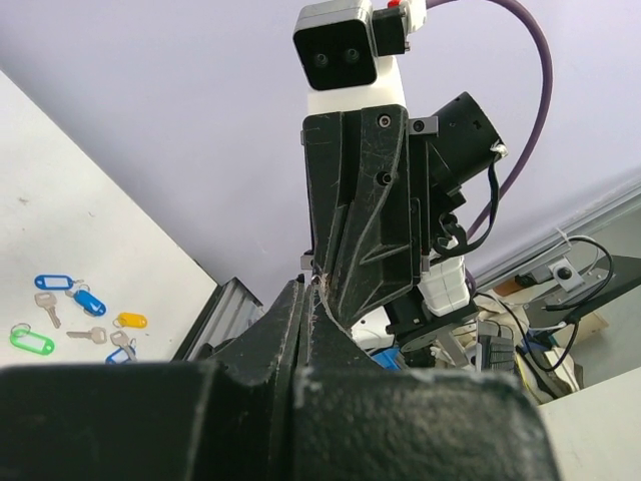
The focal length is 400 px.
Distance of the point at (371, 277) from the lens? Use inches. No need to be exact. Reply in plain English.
The point at (371, 277) sits 8 in from the camera.

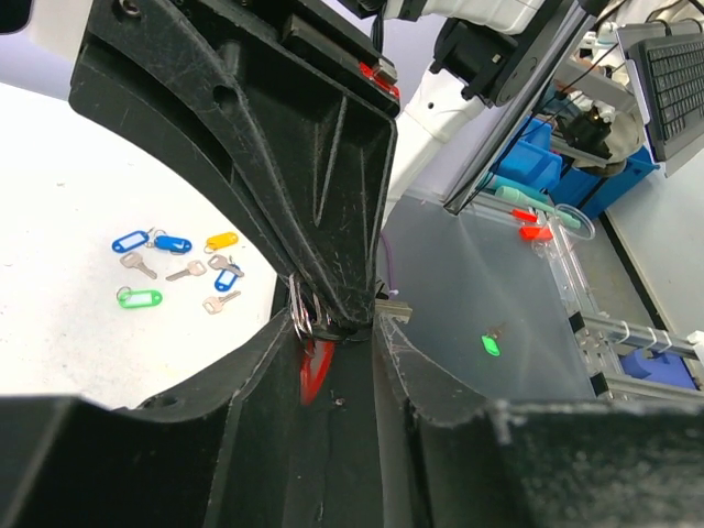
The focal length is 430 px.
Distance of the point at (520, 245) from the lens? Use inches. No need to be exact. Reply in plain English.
The point at (520, 245) sits 35 in from the camera.

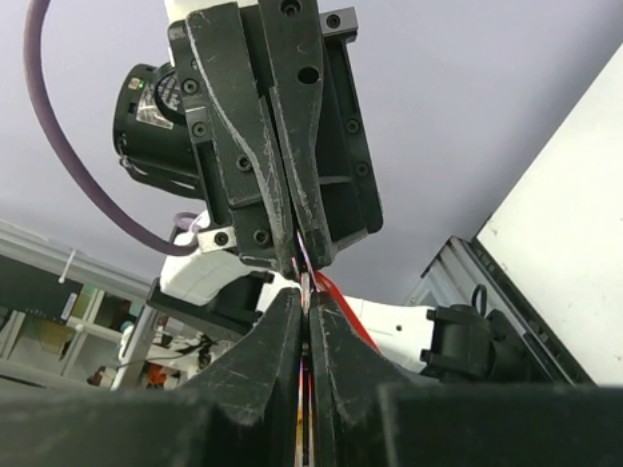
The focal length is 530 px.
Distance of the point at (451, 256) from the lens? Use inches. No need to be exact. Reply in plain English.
The point at (451, 256) sits 34 in from the camera.

